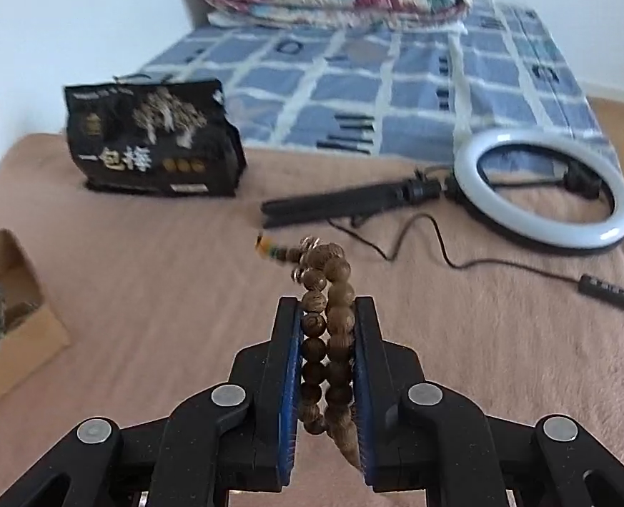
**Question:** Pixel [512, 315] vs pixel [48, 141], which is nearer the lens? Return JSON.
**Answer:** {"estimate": "pixel [512, 315]"}

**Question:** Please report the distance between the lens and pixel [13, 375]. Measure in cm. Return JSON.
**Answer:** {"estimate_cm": 34.8}

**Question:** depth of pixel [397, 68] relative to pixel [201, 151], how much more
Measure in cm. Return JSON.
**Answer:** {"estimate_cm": 32.4}

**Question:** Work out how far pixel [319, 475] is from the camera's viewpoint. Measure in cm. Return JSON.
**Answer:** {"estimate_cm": 30.5}

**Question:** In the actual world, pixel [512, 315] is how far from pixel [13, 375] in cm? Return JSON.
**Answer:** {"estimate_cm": 48.6}

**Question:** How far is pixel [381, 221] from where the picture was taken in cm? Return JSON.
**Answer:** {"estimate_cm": 49.6}

